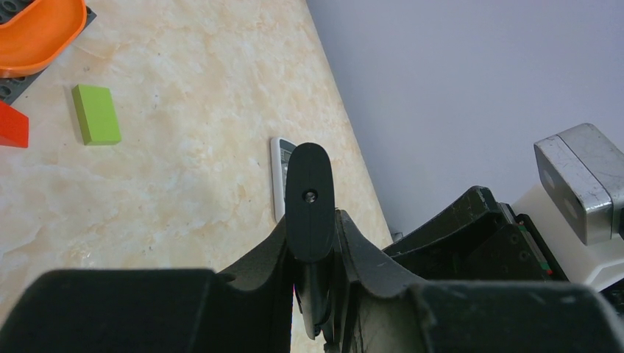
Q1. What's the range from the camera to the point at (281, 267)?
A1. 3.7 in.

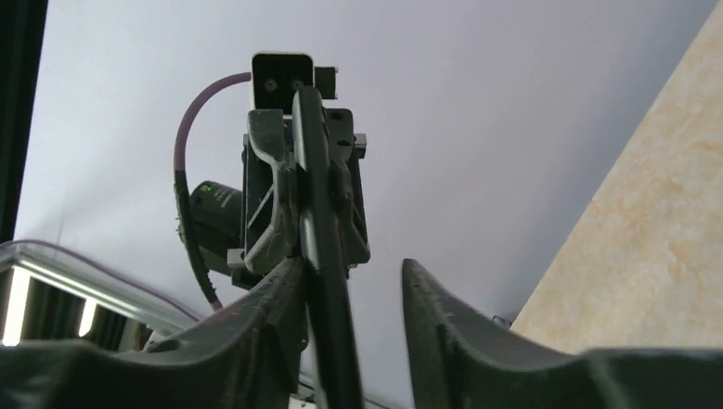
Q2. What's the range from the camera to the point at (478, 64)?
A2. 24.2 in.

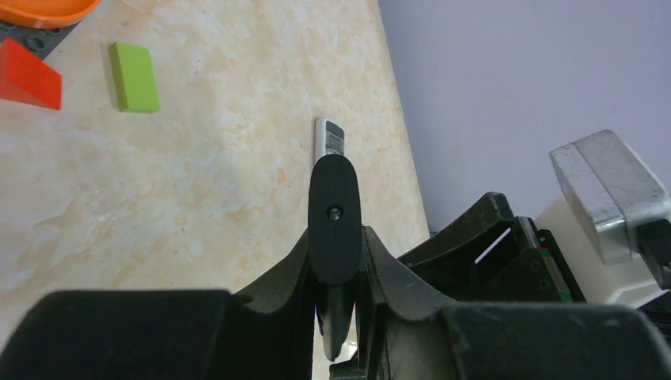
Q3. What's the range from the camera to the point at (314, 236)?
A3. 3.7 in.

